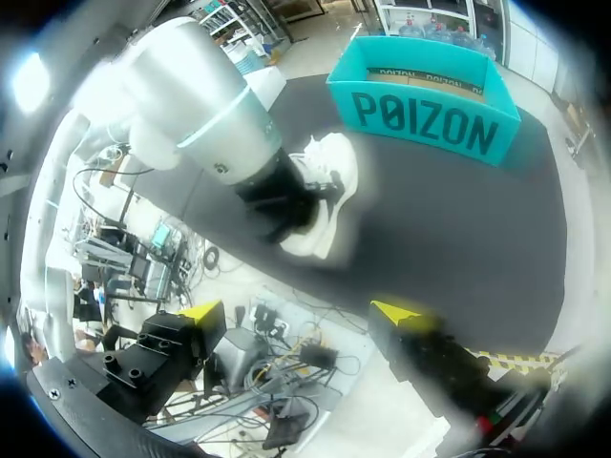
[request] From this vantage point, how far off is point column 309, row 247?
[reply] 34.5cm
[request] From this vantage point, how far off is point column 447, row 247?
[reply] 29.9cm
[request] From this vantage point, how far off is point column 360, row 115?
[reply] 38.8cm
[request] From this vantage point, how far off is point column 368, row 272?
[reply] 35.7cm
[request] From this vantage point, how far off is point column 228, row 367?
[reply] 89.9cm
